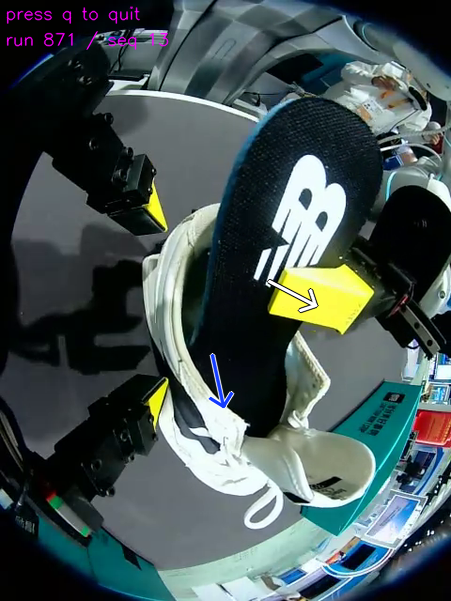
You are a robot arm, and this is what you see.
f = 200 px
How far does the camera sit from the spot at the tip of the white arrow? About 72 mm from the camera.
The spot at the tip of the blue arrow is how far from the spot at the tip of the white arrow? Close to 62 mm.
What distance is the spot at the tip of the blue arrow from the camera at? The camera is 87 mm from the spot at the tip of the blue arrow.
